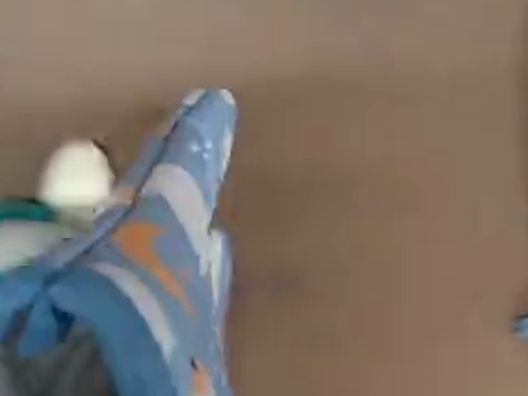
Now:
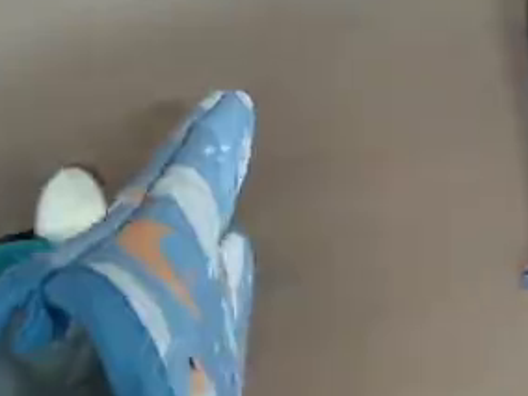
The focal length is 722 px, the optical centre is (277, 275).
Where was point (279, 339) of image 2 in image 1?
[264, 345]
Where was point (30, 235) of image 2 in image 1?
[32, 200]
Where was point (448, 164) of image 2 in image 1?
[453, 196]
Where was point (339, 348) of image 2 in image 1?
[322, 364]
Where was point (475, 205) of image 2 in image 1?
[475, 241]
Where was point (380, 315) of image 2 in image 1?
[367, 337]
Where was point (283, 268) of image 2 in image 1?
[277, 274]
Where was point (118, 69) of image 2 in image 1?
[143, 54]
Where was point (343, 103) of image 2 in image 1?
[357, 120]
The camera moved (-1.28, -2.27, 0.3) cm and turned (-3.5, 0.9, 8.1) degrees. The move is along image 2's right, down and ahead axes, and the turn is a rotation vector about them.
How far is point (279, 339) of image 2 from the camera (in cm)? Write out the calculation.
Match in image 1: (264, 345)
Lens distortion: small
Without the rotation = (264, 345) rotated by (3.5, -0.9, -8.1) degrees = (260, 303)
Parallax in y = 303 - 339 = -36 px
Pixels from centre = 303 - 275 = 28 px
Depth = (focal length * move down - pixels from centre * move ahead) / parallax = (722 * (-2.27) - 28 * 0.3) / (-36) = (-1638.94 - 8.4) / (-36) = -1647.34 / (-36) = 45.8 cm
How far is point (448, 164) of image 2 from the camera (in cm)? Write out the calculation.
Match in image 1: (453, 196)
Lens distortion: small
Without the rotation = (453, 196) rotated by (3.5, -0.9, -8.1) degrees = (427, 128)
Parallax in y = 128 - 164 = -36 px
Pixels from centre = 128 - 275 = -147 px
Depth = (focal length * move down - pixels from centre * move ahead) / parallax = (722 * (-2.27) - (-147) * 0.3) / (-36) = (-1638.94 - (-44.1)) / (-36) = -1594.84 / (-36) = 44.3 cm
